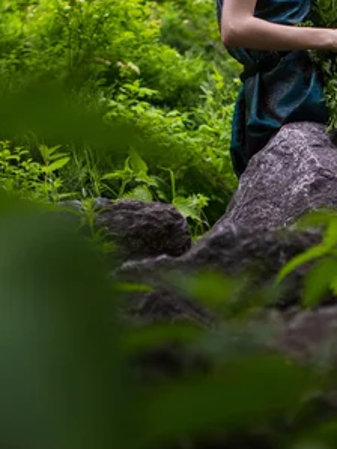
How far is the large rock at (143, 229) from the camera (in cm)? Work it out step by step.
Opposite edges: (95, 226), (187, 222)
Real span ≈ 29.1 cm
Span in the image = √((187 − 95)² + (226 − 222)²) = 92 px
Focal length ≈ 1170 px
Depth = focal length × real span / span in the image = 1170 × 29.1 / 92 = 370.1 cm
